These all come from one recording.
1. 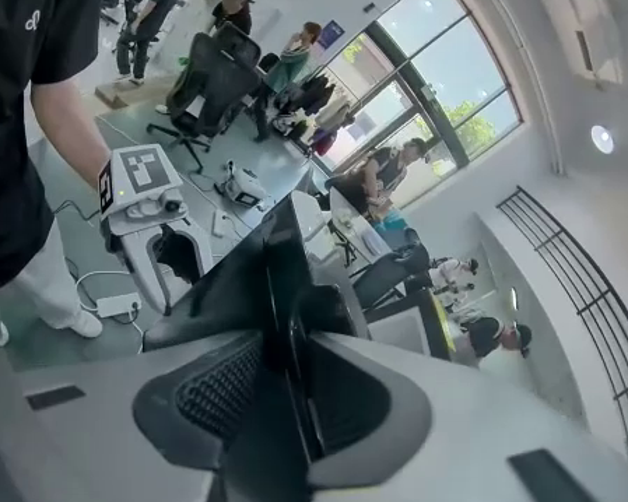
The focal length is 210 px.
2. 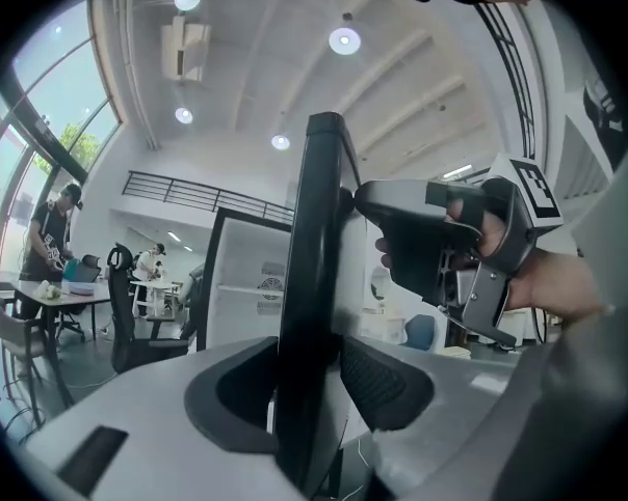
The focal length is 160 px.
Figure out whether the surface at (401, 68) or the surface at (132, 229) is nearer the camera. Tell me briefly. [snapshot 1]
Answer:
The surface at (132, 229).
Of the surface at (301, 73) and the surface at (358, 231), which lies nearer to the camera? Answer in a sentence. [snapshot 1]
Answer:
The surface at (358, 231) sits closer.
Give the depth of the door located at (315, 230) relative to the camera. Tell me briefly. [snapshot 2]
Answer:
About 0.11 meters from the camera.
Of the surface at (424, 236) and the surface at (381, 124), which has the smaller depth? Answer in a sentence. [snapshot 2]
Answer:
The surface at (424, 236) is nearer.
